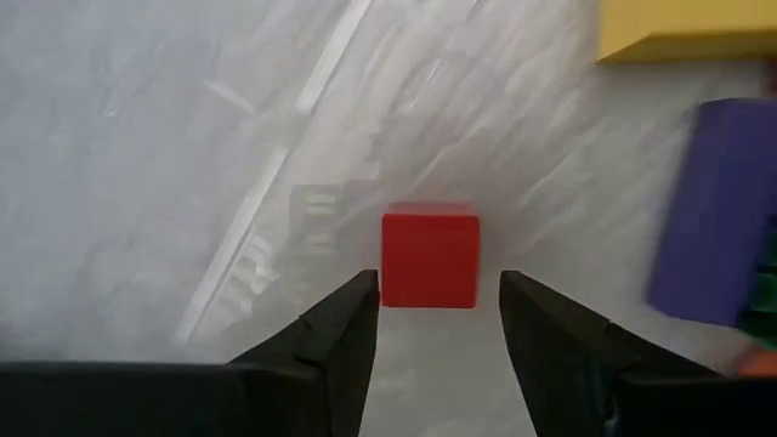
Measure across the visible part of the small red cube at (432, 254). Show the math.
Real size ≈ 3.0 cm
Edges: (381, 254), (480, 254)
Apparent size = 480 - 381 = 99 px
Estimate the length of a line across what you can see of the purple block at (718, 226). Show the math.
Real size ≈ 7.6 cm
Edges: (691, 320), (757, 99)
Apparent size = √((757 - 691)² + (320 - 99)²) = 231 px
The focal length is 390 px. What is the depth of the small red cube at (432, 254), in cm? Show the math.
Distance from the camera = focal length × real size / apparent size = 390 × 3.0 / 99 = 11.8 cm
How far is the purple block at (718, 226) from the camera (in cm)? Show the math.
Distance from the camera = focal length × real size / apparent size = 390 × 7.6 / 231 = 12.8 cm
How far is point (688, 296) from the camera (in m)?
0.14
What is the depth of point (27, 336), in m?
0.16
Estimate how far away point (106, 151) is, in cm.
14.8
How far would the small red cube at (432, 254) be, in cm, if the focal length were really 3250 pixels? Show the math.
Distance from the camera = focal length × real size / apparent size = 3250 × 3.0 / 99 = 98.5 cm
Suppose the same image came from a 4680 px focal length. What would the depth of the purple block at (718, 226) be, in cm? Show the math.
Distance from the camera = focal length × real size / apparent size = 4680 × 7.6 / 231 = 154.0 cm
